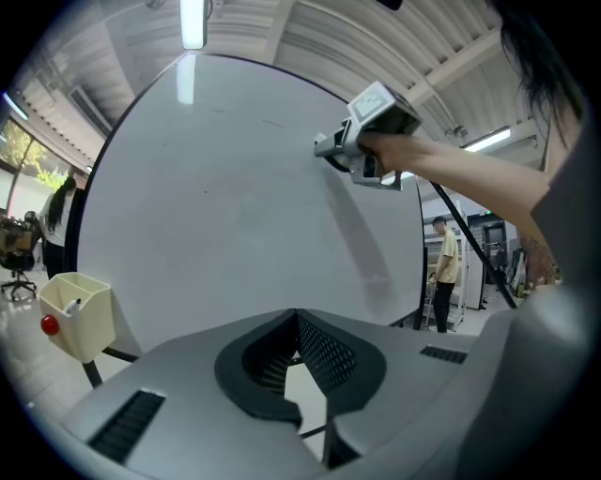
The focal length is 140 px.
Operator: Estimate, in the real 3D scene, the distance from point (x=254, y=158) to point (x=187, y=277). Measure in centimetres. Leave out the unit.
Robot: 25.9
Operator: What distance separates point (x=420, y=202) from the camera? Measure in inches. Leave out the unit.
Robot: 24.1
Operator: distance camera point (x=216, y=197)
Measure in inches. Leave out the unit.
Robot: 8.9
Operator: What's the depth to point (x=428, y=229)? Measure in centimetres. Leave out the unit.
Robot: 220.9
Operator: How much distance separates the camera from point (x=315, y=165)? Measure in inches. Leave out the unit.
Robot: 12.8
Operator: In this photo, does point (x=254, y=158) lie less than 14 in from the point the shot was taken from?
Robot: Yes.
